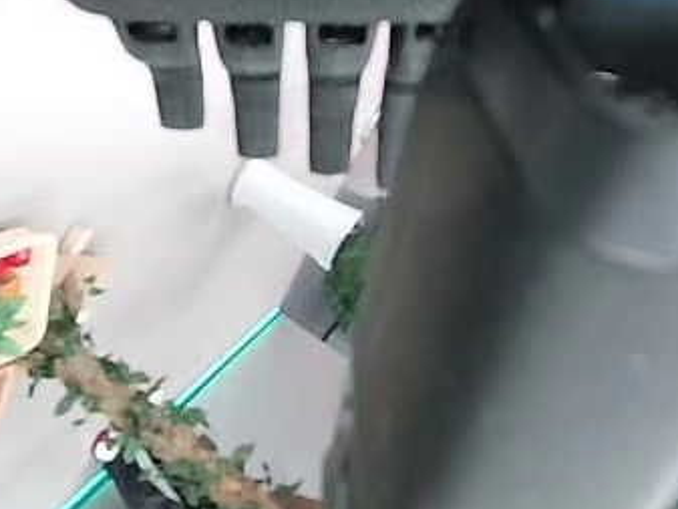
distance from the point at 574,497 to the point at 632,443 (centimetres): 1.1
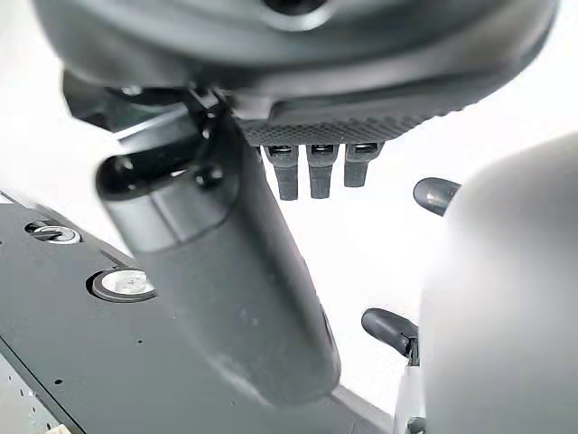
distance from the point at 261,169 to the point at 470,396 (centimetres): 9.2
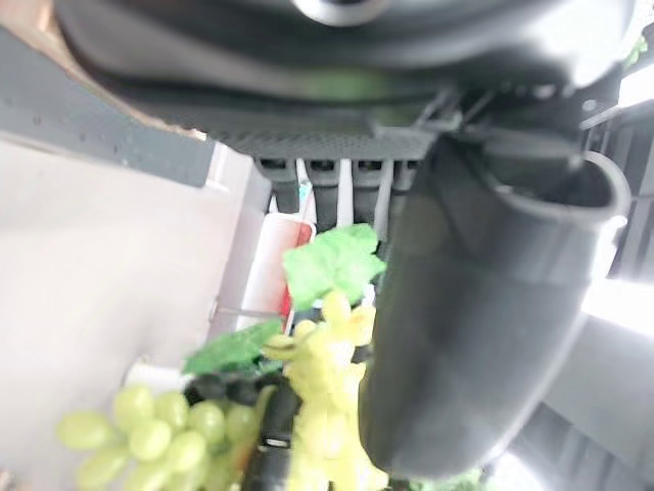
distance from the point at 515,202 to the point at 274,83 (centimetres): 4.5
